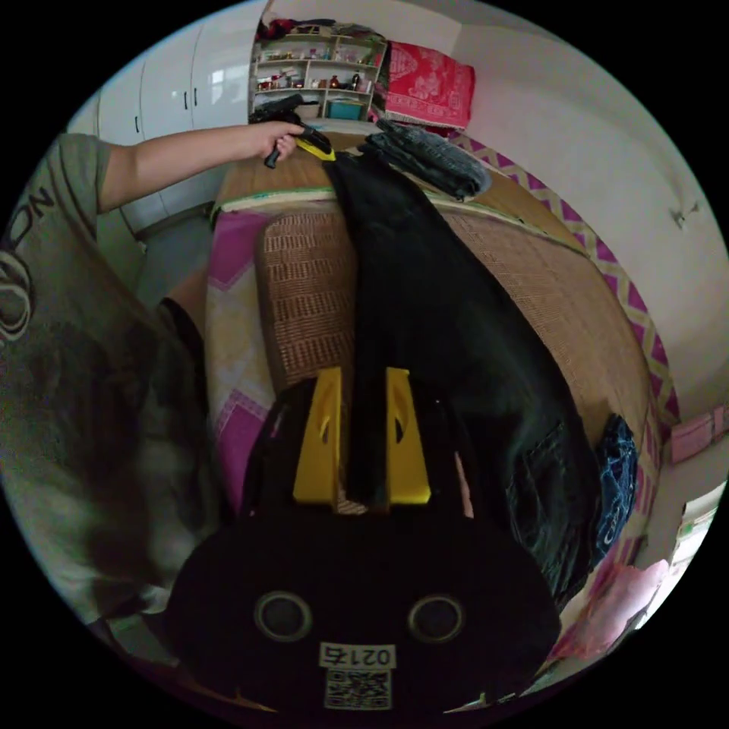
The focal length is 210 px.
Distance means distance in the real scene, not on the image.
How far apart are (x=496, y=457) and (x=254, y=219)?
0.596 metres

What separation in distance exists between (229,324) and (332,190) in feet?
1.421

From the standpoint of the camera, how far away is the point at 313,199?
16.38 inches

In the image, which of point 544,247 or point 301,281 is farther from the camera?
point 544,247

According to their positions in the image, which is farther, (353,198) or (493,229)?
(493,229)

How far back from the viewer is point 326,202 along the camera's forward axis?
0.415m

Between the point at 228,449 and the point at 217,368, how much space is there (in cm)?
10.4

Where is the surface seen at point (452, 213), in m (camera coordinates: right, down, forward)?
(0.244, -0.457, 0.497)

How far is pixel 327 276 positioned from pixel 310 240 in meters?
0.099

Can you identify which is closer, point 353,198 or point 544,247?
point 353,198

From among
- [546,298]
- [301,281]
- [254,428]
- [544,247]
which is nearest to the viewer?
[254,428]

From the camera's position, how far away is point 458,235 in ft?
1.465

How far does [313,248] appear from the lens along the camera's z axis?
333 mm

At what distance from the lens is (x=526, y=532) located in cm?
18.1

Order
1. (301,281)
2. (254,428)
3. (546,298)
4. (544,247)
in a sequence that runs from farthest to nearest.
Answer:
(544,247)
(546,298)
(301,281)
(254,428)

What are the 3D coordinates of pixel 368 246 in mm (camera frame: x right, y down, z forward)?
(2, -209, 326)

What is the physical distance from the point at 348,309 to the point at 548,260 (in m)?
0.850

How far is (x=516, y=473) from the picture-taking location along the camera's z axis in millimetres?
217

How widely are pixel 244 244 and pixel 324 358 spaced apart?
0.286 m

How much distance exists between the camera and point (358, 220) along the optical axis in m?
0.358

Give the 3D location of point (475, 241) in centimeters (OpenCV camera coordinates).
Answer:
(27.9, -33.7, 45.8)

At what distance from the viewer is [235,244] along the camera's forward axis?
322 millimetres

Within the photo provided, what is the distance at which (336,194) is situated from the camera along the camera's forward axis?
0.420 m
